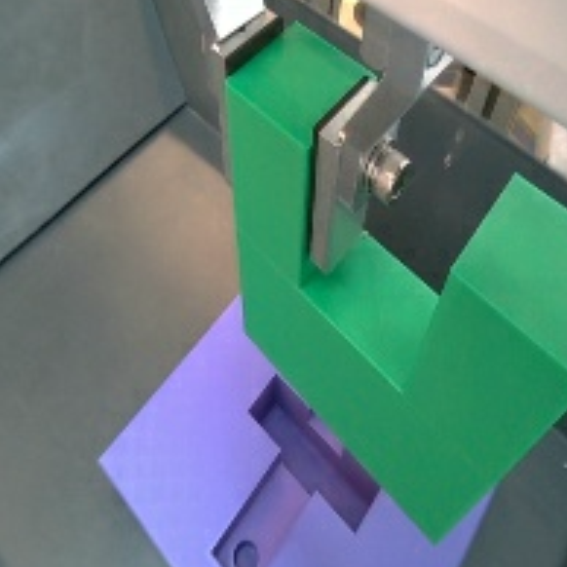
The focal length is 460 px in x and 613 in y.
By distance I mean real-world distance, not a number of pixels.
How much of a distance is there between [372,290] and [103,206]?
1.425 ft

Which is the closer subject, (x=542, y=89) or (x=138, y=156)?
(x=542, y=89)

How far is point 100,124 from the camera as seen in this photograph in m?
0.525

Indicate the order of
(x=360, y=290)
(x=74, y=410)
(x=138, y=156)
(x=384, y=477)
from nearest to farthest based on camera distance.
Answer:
(x=360, y=290) → (x=384, y=477) → (x=74, y=410) → (x=138, y=156)

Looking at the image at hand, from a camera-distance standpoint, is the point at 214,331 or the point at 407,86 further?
the point at 214,331

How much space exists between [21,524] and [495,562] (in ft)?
1.264

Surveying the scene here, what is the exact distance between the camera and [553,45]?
0.208 ft

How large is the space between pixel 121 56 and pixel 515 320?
1.785ft

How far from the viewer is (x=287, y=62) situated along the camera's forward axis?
0.413 feet

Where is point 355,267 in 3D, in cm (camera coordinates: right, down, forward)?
(2.4, -0.4, 15.4)

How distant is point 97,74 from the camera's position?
52.1 cm

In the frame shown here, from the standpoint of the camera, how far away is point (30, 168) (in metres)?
0.484

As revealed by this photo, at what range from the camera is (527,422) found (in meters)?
0.102

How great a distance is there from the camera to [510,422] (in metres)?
0.106

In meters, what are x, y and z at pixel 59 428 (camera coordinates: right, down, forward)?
(-0.200, 0.097, 0.397)

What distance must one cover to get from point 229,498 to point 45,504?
0.167 meters

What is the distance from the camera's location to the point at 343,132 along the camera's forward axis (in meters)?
0.108

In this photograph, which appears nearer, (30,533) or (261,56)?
(261,56)

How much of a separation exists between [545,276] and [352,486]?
0.302 meters

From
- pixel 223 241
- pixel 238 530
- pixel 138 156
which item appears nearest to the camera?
pixel 238 530

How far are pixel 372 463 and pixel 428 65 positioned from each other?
11.4cm

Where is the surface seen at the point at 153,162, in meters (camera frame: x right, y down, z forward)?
(-0.156, -0.109, 0.542)

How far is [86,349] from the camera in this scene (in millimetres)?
432
